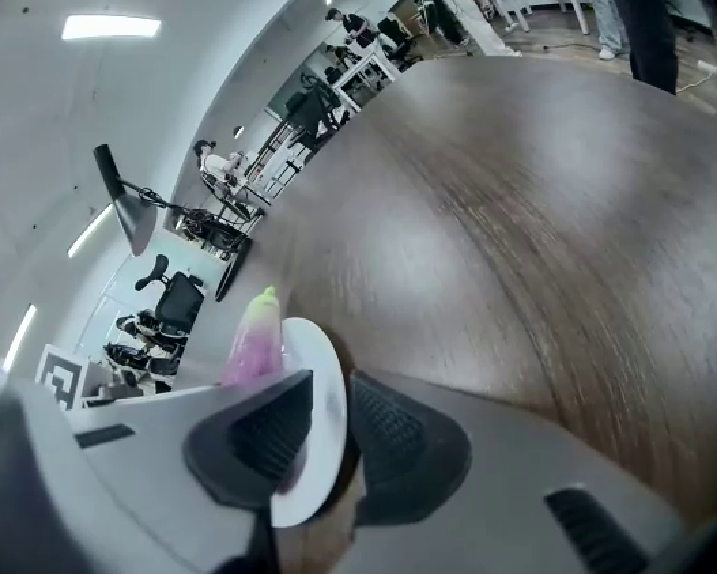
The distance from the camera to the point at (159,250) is 323 centimeters.
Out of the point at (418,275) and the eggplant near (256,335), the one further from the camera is the eggplant near (256,335).
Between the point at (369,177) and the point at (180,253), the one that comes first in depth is the point at (369,177).
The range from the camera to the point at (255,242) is 49 centimeters.
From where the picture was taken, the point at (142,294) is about 285 centimeters away.
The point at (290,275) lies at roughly 24 centimeters from the camera.
